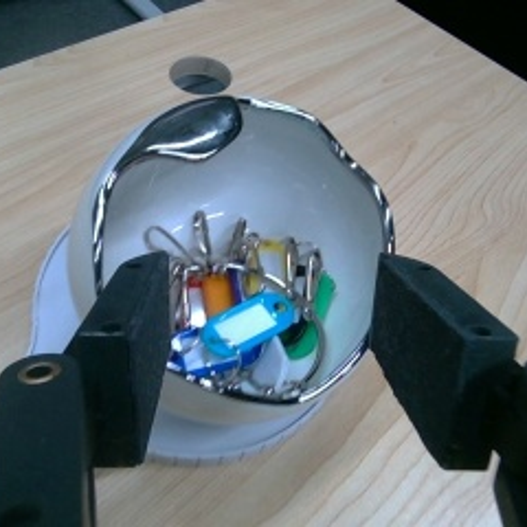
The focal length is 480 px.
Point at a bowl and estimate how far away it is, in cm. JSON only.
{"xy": [233, 159], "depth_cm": 23.6}
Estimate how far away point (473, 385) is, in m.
0.072
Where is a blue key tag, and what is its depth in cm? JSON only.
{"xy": [255, 319], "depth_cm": 22.0}
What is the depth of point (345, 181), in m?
0.217
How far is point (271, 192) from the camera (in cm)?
24.7
